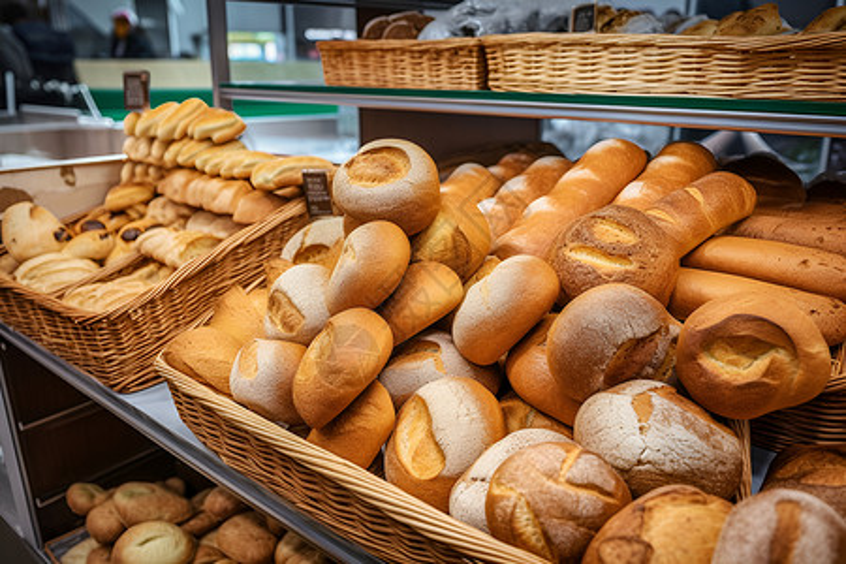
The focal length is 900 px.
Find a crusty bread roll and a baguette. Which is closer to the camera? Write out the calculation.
Crusty bread roll: at (658, 438), depth ≈ 68.5 cm
Baguette: at (574, 196), depth ≈ 96.1 cm
Compare the depths: 68.5 < 96.1
Answer: crusty bread roll
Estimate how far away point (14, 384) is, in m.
1.267
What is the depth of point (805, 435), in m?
0.766
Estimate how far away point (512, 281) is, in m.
0.785
